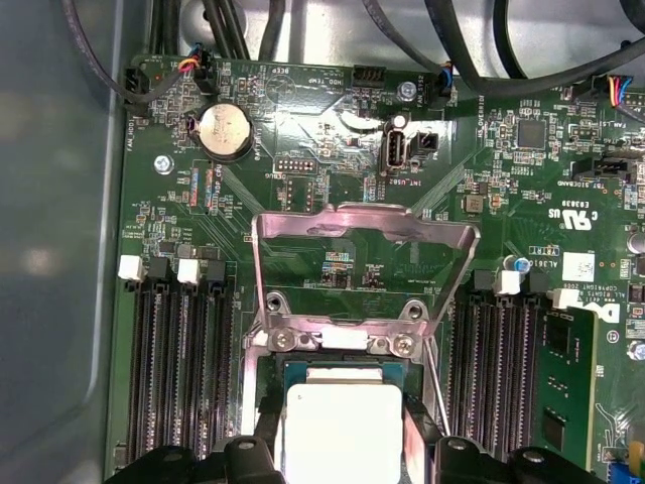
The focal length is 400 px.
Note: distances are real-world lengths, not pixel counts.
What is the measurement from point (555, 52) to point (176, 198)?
0.573ft

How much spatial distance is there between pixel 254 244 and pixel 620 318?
151 millimetres

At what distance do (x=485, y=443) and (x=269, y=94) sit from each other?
161 mm

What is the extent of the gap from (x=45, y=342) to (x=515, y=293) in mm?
157

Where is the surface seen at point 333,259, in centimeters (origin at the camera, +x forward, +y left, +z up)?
(15.9, -0.5, -0.5)

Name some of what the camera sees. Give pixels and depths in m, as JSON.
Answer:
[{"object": "white sticker", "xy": [576, 266], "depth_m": 0.161}, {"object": "raised load plate", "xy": [363, 221], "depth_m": 0.159}, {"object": "green board", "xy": [303, 121], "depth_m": 0.159}]

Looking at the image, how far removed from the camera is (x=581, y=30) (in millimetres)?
175

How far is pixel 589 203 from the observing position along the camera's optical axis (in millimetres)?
161

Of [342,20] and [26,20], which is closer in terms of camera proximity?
[26,20]

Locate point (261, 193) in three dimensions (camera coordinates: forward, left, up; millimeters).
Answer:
(158, 23, 21)

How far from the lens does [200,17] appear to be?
0.17 meters

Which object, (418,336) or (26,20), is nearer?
(26,20)

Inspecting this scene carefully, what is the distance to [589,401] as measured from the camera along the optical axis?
5.02 inches

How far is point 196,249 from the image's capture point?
0.16 m

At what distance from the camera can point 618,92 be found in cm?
14.4

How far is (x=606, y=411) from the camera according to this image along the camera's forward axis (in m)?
0.16

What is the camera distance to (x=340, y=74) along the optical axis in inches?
6.28

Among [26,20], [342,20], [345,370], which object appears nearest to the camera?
[26,20]
